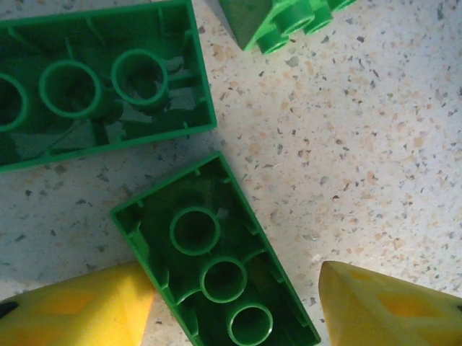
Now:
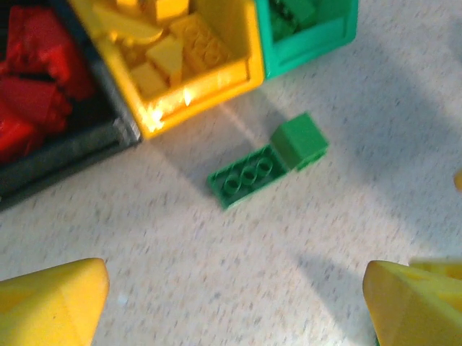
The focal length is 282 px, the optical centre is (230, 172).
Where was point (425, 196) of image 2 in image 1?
out of view
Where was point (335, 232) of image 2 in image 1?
[336, 221]
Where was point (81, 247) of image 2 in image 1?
out of view
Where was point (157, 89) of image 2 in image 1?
out of view
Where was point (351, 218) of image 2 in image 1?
[381, 189]
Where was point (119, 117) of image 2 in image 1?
out of view
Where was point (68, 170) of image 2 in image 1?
out of view
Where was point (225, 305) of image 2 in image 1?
out of view
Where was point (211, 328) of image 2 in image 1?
out of view
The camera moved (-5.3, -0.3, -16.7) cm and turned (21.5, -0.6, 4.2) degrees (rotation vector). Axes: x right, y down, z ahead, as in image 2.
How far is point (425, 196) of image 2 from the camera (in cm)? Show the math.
Match in image 1: out of view, so can't triangulate
Depth by eye ≈ 28.6 cm
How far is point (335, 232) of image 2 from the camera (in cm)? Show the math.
Match in image 1: (336, 221)
Lens distortion: small
Corrected for the turn = (336, 221) rotated by (-21.5, 0.6, -4.2) degrees = (363, 334)
Parallax in y = 334 − 232 = 102 px
Pixels from centre = 334 − 172 = 162 px
Depth = (focal length × move down − pixels from centre × move ahead) ÷ parallax = (282 × (-0.3) − 162 × (-16.7)) ÷ 102 = (-84.6 − (-2705.4)) ÷ 102 = 2620.8 ÷ 102 = 25.7 cm
